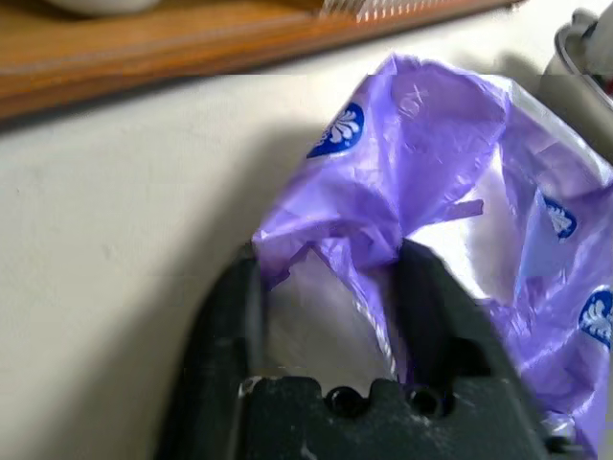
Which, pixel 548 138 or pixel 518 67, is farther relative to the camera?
pixel 518 67

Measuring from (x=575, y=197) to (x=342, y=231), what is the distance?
0.290ft

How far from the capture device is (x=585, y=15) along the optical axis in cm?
22.7

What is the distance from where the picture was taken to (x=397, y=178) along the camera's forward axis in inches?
4.26

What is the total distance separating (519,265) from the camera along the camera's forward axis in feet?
0.39

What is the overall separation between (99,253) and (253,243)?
4.2 centimetres

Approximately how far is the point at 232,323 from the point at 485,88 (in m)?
0.10

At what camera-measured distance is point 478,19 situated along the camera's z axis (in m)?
0.26

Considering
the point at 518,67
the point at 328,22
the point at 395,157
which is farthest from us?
the point at 518,67

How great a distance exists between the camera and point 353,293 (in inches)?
3.50

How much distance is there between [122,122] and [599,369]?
155 mm

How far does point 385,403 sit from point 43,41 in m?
0.13

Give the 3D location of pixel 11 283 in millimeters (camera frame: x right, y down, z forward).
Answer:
(-69, 12, 88)

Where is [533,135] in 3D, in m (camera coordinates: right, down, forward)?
(0.074, -0.032, 0.123)

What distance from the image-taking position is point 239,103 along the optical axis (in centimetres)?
14.0

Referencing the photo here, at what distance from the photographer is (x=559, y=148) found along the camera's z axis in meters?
0.12

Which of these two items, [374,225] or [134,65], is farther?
[134,65]

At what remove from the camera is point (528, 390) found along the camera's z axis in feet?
0.22

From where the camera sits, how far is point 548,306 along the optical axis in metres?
0.11

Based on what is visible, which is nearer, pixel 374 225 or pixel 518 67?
pixel 374 225

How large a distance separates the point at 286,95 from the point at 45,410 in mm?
128

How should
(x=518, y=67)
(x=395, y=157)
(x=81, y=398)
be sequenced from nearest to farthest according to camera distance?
(x=81, y=398), (x=395, y=157), (x=518, y=67)

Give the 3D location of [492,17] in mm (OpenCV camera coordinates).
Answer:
(135, -158, 271)
